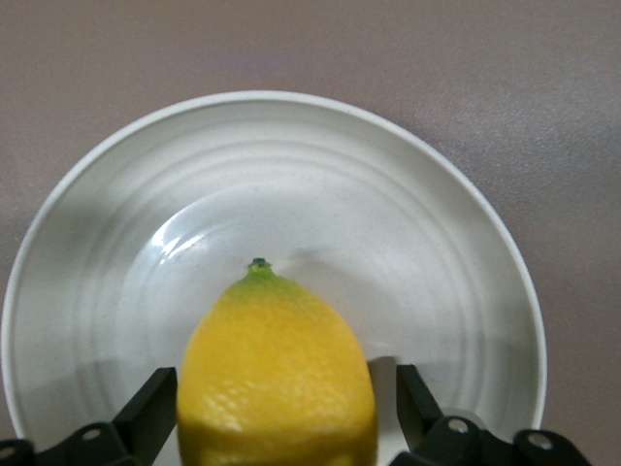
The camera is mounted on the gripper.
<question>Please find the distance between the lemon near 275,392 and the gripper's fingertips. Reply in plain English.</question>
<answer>The Euclidean distance from the gripper fingertips to the lemon near 275,392 is 6.5 centimeters.</answer>
